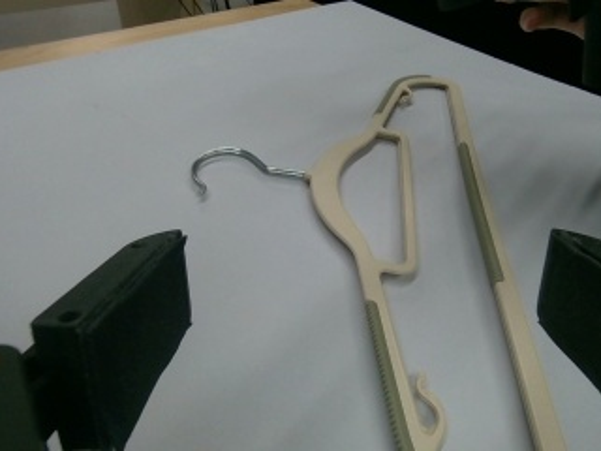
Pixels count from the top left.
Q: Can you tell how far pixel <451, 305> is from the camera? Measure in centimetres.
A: 22 centimetres
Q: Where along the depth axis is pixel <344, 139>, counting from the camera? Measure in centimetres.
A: 33 centimetres
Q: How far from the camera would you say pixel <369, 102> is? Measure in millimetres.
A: 386 millimetres
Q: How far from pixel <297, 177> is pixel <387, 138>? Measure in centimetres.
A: 10 centimetres
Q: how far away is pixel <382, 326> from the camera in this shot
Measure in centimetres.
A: 20 centimetres
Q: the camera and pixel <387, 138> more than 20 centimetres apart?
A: yes
